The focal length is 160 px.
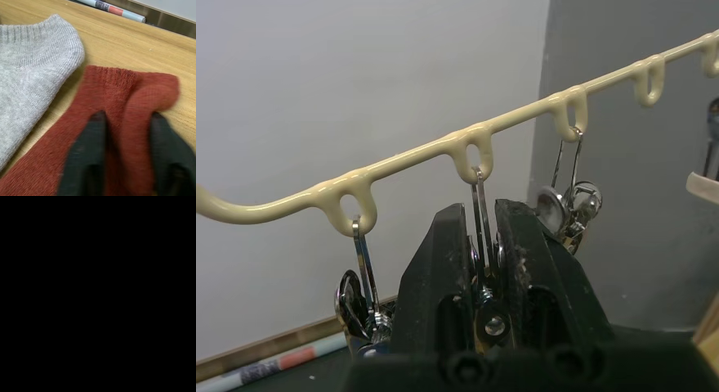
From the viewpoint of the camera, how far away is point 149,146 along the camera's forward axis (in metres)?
0.077

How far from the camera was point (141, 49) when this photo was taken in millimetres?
138

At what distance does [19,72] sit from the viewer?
0.129 meters

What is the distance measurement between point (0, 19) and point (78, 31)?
8.6cm

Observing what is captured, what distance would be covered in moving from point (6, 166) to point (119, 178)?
0.235 feet

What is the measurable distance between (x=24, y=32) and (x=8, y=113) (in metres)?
0.078

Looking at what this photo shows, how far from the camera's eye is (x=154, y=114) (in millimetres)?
86

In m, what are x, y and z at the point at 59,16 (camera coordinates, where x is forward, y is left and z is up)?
(0.153, 0.036, 0.077)

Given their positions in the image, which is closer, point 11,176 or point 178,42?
point 11,176

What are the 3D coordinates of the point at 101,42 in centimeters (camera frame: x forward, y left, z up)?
(14.5, -0.4, 5.0)

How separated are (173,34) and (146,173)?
125mm

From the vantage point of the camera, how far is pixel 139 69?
13.0 centimetres

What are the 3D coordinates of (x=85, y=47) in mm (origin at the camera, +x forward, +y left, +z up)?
(142, 10, 44)

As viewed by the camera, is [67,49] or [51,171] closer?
[51,171]

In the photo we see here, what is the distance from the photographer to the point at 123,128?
0.084 meters

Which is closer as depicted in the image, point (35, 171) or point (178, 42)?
point (35, 171)

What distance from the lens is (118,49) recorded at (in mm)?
140

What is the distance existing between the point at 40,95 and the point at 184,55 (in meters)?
0.119

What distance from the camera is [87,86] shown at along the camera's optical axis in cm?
11.0

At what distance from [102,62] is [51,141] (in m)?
0.074

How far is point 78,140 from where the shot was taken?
0.072 meters
